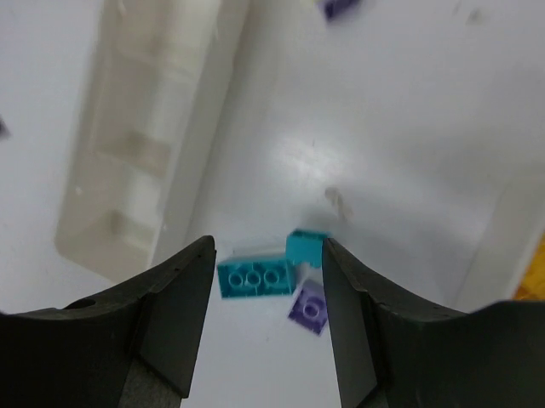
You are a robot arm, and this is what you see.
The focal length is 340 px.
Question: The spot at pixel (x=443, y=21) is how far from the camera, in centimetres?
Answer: 23.5

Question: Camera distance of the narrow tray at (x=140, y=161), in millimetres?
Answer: 308

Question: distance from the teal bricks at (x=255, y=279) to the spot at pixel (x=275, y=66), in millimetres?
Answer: 174

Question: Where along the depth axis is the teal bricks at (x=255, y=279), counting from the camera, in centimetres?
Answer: 27.5

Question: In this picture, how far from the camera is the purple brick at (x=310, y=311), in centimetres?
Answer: 26.6

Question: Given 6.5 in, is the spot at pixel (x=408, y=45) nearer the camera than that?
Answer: Nope

